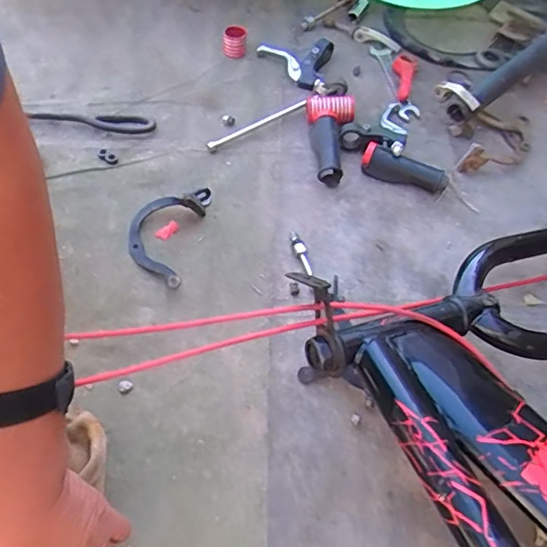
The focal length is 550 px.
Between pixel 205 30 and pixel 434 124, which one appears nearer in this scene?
pixel 434 124

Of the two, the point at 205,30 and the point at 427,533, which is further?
the point at 205,30

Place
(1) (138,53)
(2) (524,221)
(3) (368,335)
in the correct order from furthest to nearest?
1. (1) (138,53)
2. (2) (524,221)
3. (3) (368,335)

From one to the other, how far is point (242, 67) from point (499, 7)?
1.246 feet

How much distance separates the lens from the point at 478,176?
2.188 ft

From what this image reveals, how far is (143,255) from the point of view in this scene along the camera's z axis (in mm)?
620

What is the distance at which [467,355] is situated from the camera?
0.477 metres

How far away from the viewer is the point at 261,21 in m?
0.836

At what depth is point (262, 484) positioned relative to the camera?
1.637 feet

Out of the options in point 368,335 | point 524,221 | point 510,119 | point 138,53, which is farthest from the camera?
point 138,53

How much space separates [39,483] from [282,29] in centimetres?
71.9

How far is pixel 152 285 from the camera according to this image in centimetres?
59.8

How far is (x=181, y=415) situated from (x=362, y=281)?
9.38 inches

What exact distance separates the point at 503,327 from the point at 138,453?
35.1 cm

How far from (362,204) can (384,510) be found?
339 mm

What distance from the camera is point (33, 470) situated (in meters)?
0.336

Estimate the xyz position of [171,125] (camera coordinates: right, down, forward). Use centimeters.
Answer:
(-13.5, -19.7, 73.4)

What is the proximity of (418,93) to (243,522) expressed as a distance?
0.582m

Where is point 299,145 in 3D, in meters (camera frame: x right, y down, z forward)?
(0.033, -0.163, 0.707)

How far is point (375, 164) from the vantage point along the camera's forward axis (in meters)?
0.671

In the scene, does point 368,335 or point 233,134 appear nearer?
point 368,335

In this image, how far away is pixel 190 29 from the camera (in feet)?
2.760

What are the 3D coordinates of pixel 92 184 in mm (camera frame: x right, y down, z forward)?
(-222, -109, 677)
